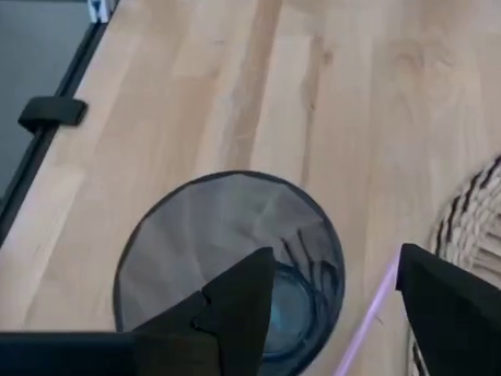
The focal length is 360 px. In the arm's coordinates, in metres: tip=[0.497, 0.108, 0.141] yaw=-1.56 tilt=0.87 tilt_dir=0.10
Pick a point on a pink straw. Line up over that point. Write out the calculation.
Pink straw: at (354, 350)
Spot straight below the gripper: (339, 329)
Gap right in the image ≈ 0.009 m
Gap up in the image ≈ -0.012 m
Image right, in the arm's axes = (cos(yaw), sin(yaw)) = (cos(-1.56), sin(-1.56)) = (0.011, -1.000)
Image up, in the arm's axes = (-sin(yaw), cos(yaw)) = (1.000, 0.011)
Move = gap right * image right + gap up * image up = 0.009 * (0.011, -1.000) + (-0.012) * (1.000, 0.011) = (-0.012, -0.009) m
New position = tip + move = (0.497, 0.108) + (-0.012, -0.009) = (0.485, 0.099) m
Distance to move = sqrt((-0.012)^2 + (-0.009)^2) = 0.015 m
Lined up already (within 0.02 m)? 0.015 < 0.02, so yes
